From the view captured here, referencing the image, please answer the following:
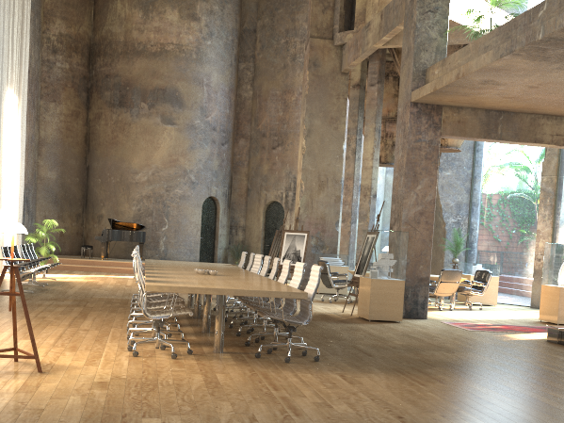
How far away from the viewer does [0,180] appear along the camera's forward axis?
19.1m

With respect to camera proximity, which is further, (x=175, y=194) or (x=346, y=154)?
(x=175, y=194)

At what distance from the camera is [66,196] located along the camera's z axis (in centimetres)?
2783

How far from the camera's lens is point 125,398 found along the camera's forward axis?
6200 millimetres

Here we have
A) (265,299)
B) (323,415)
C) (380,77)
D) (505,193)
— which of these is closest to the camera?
(323,415)

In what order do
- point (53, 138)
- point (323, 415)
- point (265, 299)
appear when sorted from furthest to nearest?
1. point (53, 138)
2. point (265, 299)
3. point (323, 415)

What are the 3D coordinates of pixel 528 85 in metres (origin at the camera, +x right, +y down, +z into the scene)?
(3.76, -1.91, 12.80)

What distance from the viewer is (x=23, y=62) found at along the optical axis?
2221 cm

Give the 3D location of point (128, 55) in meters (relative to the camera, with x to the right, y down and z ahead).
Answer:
(-4.98, -5.03, 27.72)

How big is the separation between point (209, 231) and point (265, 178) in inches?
105

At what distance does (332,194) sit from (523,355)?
11805 millimetres

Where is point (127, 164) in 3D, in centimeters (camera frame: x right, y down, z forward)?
(-505, -151, 2755)

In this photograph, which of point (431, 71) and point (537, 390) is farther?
point (431, 71)

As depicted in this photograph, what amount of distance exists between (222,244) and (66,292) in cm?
1307

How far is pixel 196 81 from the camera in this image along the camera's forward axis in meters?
27.9

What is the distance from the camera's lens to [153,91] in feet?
90.3

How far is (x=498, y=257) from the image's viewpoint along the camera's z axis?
37.5 m

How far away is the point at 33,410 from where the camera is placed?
18.4 ft

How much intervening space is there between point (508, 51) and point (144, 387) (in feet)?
22.5

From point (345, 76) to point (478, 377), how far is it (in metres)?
14.6

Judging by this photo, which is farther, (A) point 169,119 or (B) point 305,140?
(A) point 169,119

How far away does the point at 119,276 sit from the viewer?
22930 millimetres

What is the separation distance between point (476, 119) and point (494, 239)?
23.2m
